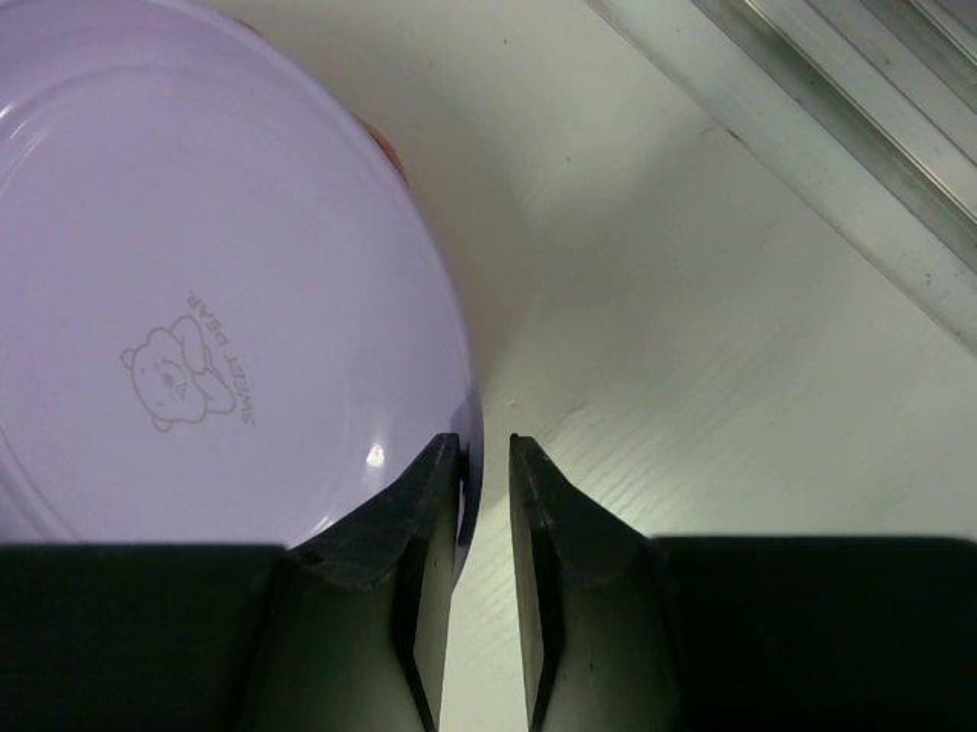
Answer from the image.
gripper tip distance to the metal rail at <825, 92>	129 millimeters
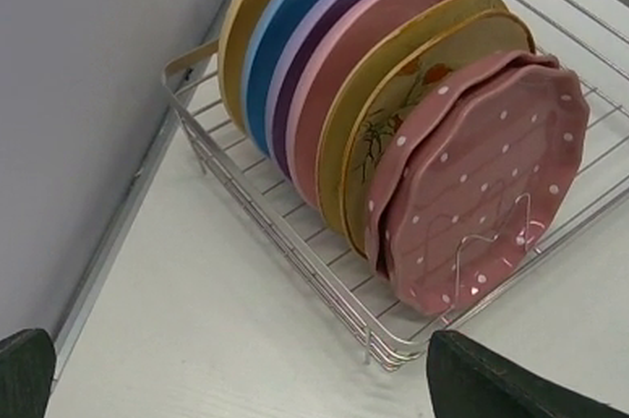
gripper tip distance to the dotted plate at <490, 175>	339 millimeters
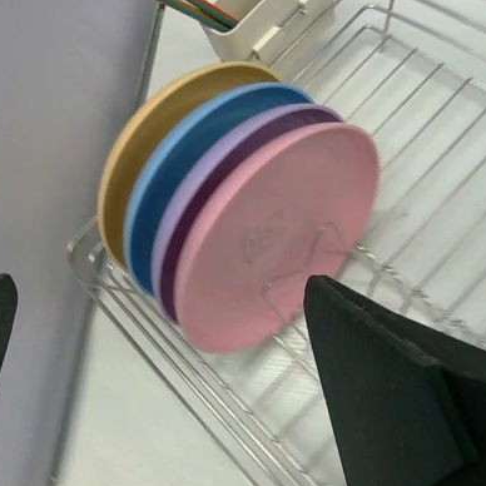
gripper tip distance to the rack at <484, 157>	415 millimeters
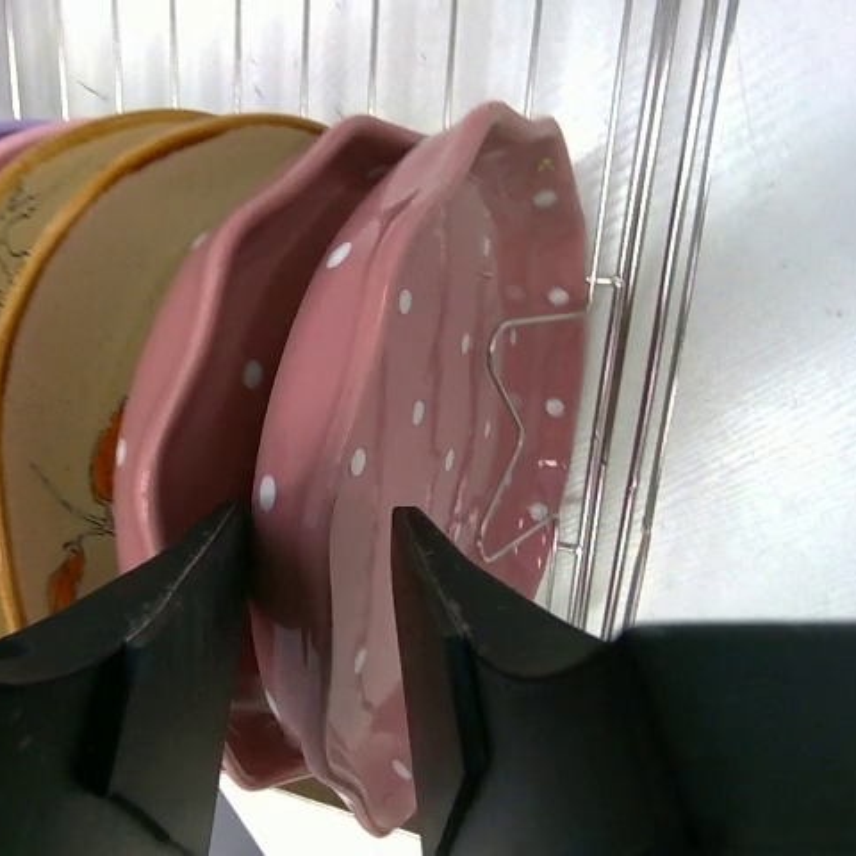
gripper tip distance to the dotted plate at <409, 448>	32 millimeters
